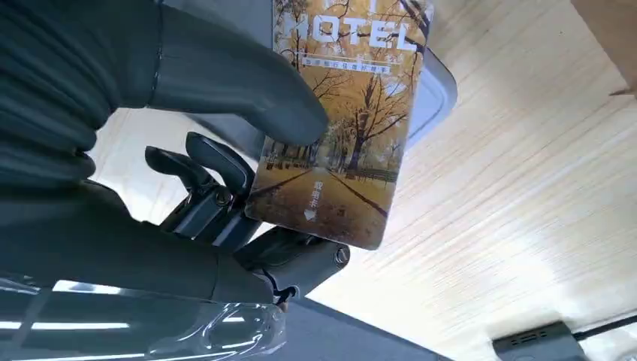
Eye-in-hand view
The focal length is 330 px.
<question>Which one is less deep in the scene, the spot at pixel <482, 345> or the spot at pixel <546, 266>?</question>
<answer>spot at pixel <546, 266></answer>
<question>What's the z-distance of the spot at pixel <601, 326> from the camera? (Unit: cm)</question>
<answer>28.1</answer>
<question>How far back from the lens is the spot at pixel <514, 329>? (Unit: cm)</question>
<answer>28.7</answer>
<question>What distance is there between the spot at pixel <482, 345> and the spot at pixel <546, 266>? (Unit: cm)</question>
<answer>12.3</answer>
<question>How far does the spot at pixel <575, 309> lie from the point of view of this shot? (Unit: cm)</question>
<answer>26.3</answer>
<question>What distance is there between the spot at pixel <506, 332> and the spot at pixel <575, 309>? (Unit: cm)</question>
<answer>5.8</answer>
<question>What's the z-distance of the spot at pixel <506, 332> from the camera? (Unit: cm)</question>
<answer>29.0</answer>
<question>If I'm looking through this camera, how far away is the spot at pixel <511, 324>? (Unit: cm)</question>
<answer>28.1</answer>
